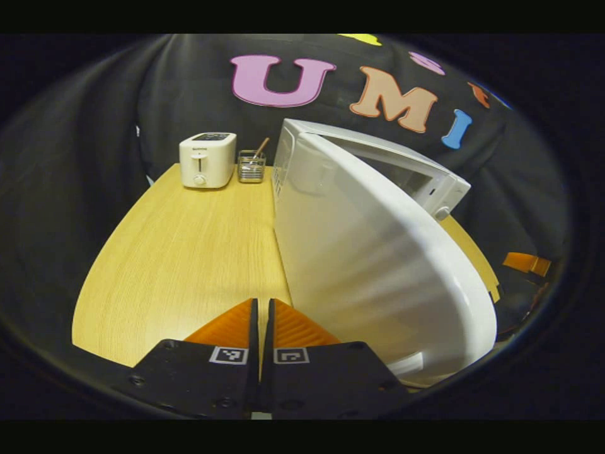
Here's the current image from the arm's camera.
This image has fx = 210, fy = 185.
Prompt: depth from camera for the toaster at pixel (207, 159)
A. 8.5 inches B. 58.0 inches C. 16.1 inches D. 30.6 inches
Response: C.

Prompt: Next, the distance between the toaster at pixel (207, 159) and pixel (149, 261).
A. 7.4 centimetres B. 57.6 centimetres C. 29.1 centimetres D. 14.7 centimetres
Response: C.

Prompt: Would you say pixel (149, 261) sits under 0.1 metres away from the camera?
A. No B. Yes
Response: A.

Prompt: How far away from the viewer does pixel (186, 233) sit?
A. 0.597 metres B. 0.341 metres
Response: B.

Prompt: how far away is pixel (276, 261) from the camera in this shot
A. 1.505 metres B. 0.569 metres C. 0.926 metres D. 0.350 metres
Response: D.

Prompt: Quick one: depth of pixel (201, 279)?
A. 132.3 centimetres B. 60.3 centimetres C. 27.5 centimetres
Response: C.

